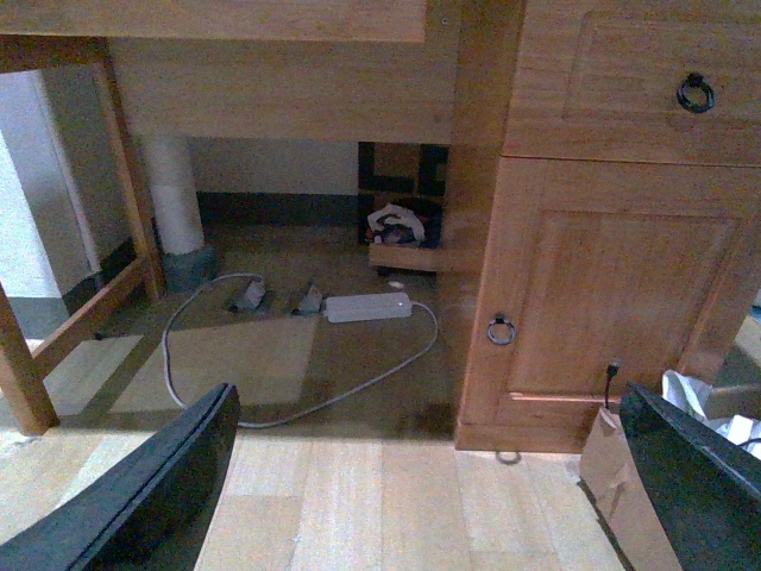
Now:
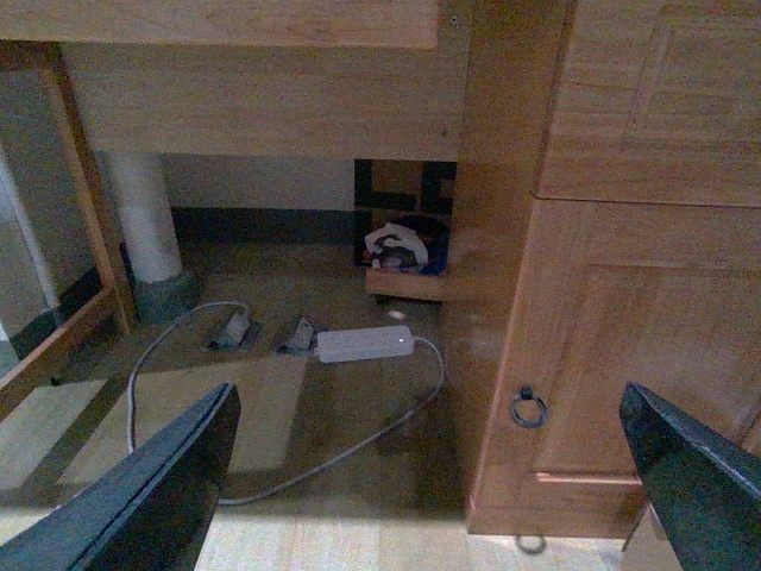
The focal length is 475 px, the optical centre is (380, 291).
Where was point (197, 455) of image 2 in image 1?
on the gripper
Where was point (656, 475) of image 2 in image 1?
on the gripper
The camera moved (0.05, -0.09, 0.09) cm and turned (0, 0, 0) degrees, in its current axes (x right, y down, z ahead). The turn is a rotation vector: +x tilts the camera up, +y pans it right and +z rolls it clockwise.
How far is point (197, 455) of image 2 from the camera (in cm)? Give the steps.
Match in image 1: it moves with the camera, so can't triangulate
Estimated depth ≈ 8.2 cm
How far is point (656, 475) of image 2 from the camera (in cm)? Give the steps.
Match in image 1: it moves with the camera, so can't triangulate
Estimated depth ≈ 8.9 cm
